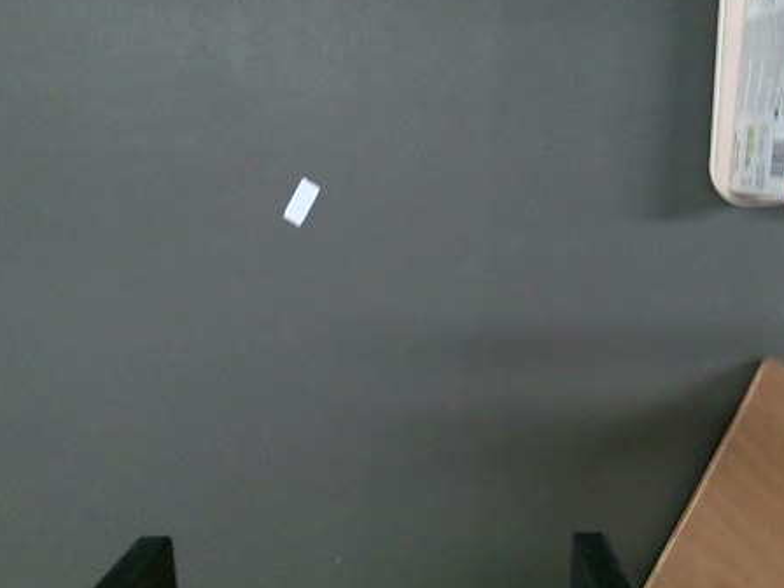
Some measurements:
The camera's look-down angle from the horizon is 78°.
